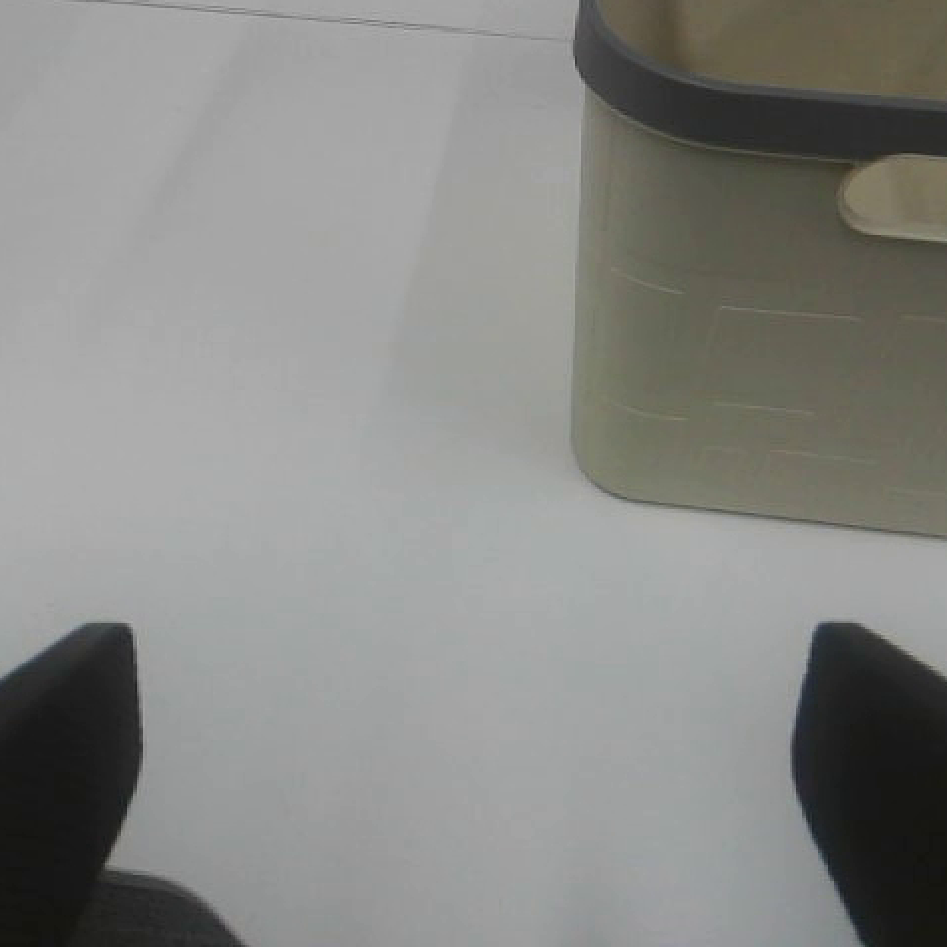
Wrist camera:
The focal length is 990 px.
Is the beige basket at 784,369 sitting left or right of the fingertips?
Right.
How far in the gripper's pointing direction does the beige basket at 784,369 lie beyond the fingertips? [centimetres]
About 23.1cm.
